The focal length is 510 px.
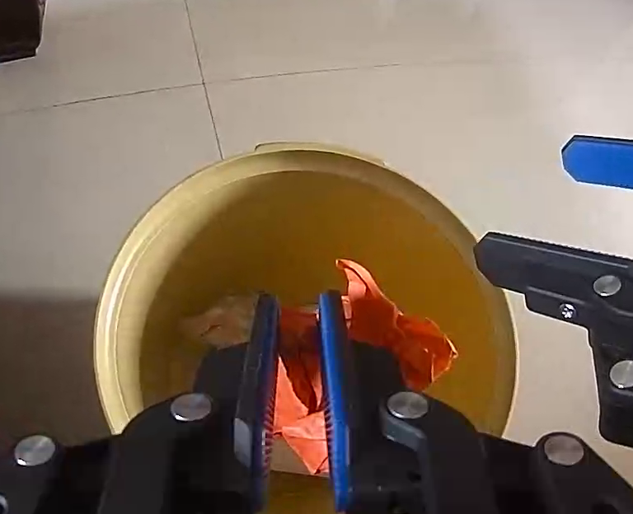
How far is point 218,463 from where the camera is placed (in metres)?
0.07

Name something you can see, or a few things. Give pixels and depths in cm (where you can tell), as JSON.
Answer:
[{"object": "yellow bin", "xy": [139, 294], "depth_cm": 33.9}, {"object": "crumpled orange paper", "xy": [395, 335]}]

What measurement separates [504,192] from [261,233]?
17.87 inches

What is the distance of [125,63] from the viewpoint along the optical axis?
67.6cm

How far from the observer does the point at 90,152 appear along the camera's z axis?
611 mm

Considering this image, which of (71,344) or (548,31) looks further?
(548,31)

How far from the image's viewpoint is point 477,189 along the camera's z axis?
0.73 m

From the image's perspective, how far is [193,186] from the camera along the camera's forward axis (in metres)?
0.33

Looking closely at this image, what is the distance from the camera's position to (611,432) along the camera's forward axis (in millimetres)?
88

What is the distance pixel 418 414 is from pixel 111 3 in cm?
85.3

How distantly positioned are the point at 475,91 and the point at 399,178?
1.754ft

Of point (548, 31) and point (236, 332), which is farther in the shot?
point (548, 31)

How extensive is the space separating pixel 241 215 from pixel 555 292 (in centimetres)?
30.8

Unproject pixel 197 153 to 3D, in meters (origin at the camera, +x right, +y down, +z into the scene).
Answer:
(-0.157, -0.135, 0.647)

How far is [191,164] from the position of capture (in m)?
0.64

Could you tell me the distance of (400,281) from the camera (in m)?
0.45

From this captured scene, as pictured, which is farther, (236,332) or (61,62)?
(61,62)

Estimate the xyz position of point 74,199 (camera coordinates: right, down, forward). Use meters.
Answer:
(-0.303, -0.065, 0.583)
